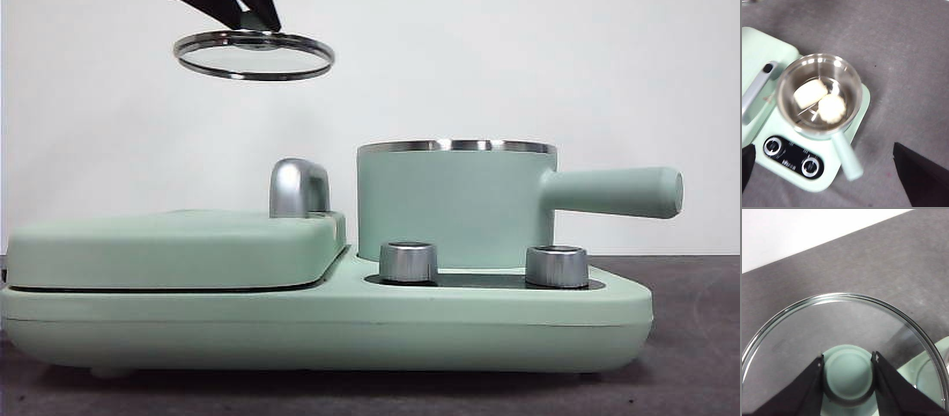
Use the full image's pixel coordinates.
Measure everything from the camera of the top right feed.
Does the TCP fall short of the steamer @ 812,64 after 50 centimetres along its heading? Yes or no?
No
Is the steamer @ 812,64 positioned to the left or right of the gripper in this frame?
Left
